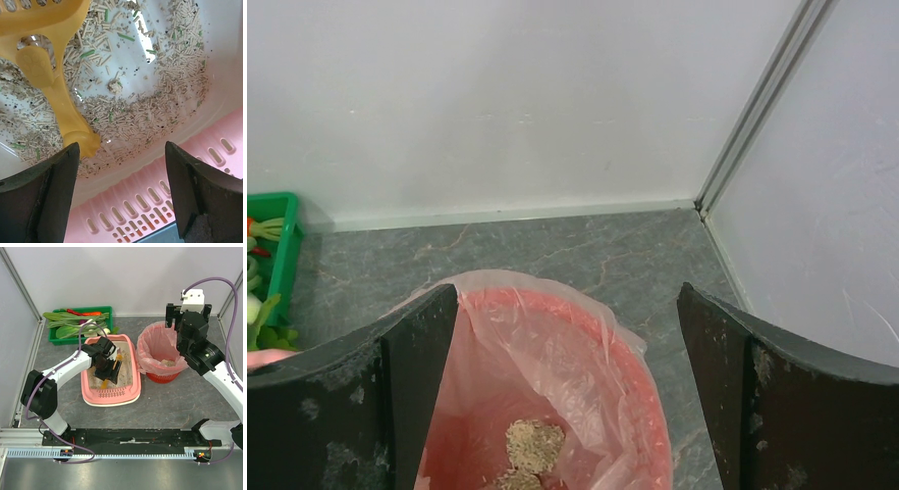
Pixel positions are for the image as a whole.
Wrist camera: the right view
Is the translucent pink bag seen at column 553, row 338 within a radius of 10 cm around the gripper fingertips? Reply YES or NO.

NO.

